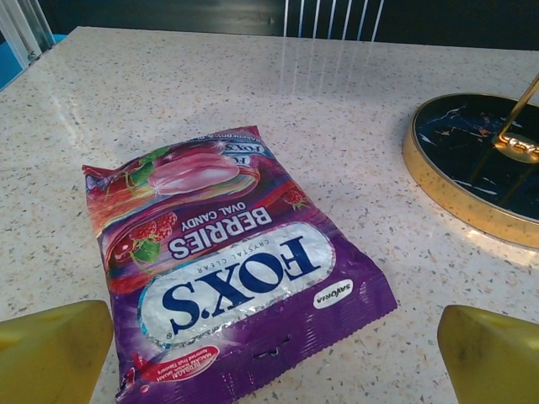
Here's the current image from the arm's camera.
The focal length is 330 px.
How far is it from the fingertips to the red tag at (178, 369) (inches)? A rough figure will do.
Looks like 3 in.
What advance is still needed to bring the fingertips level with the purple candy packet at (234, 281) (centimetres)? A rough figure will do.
About 5 cm along the axis.
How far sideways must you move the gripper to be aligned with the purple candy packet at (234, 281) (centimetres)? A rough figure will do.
2 cm to the left to line up with the purple candy packet at (234, 281).
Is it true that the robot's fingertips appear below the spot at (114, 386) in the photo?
No.
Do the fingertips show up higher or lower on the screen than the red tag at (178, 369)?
In the 2D image, the fingertips appear higher than the red tag at (178, 369).
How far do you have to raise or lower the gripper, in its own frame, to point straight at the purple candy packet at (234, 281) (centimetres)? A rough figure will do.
In the gripper's frame, the vertical correction needed to align with the purple candy packet at (234, 281) is 3 cm down.
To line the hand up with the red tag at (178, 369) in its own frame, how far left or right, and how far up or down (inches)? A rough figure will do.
To line the gripper up with the red tag at (178, 369) in its own frame, it should move 2 in to the left and 2 in down.
